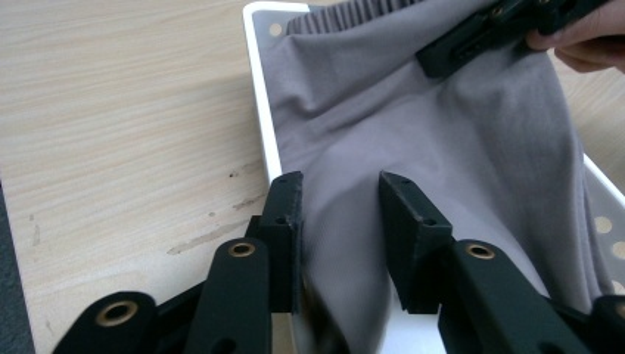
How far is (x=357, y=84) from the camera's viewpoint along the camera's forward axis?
198 mm

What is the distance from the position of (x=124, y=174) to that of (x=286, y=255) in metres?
0.171

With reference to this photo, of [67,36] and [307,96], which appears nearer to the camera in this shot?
[307,96]

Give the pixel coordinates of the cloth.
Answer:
(444, 148)

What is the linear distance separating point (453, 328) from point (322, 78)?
0.162 meters

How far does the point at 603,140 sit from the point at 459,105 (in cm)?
24.1

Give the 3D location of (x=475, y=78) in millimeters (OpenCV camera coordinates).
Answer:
(98, -59, 191)

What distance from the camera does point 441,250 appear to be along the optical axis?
2.98 inches

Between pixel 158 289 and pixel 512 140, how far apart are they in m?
0.204

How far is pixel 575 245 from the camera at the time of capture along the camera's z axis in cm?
15.1

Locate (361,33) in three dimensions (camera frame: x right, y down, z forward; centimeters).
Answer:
(2.9, -8.4, 18.5)

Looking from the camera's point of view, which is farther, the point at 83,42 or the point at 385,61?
the point at 83,42

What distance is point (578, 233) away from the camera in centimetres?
15.1

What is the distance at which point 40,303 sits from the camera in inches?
6.03

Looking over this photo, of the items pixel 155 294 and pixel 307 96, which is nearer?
pixel 155 294

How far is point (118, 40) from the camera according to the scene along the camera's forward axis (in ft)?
0.928

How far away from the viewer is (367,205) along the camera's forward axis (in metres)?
0.124

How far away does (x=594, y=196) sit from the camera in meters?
0.176
